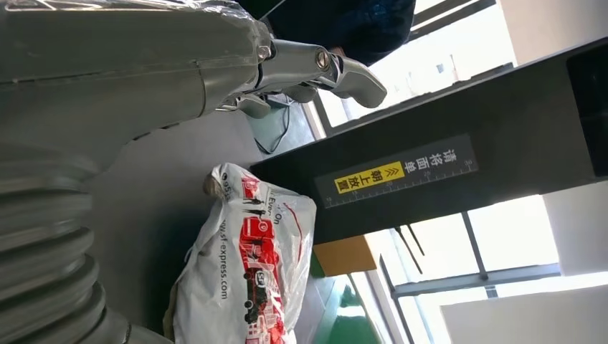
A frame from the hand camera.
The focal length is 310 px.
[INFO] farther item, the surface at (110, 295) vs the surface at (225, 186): surface at (225, 186)
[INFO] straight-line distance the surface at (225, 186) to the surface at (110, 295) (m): 0.126
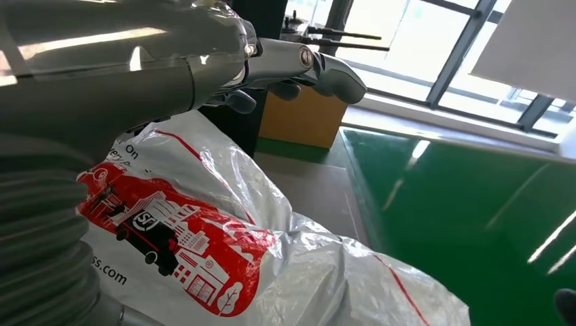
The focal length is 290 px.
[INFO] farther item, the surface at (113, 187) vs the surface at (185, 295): surface at (113, 187)
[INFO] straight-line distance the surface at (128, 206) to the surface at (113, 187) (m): 0.018
